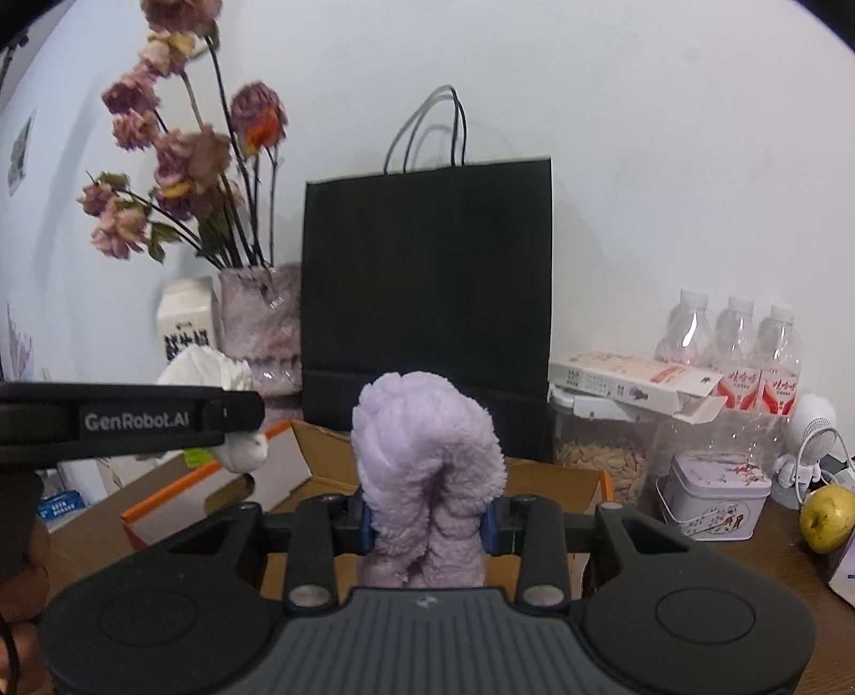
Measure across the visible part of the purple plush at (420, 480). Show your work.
Real span ≈ 4.1 cm
Edges: (361, 483), (506, 477)
Span in the image = √((506 − 361)² + (483 − 477)²) = 145 px
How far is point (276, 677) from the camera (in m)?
0.037
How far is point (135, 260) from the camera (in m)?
0.616
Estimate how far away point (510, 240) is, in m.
0.303
